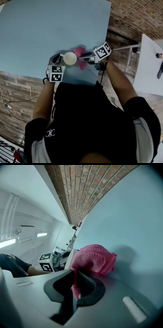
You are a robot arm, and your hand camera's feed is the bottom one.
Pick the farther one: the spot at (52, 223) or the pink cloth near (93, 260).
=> The farther one is the spot at (52, 223).
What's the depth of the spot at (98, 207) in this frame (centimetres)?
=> That's 40.3 cm.
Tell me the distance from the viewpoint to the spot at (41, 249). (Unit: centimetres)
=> About 410.6 cm from the camera.
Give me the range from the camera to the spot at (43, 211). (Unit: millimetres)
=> It's roughly 2123 mm from the lens.
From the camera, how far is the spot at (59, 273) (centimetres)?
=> It's 7.1 cm away.
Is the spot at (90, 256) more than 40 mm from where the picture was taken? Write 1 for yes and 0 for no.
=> 1
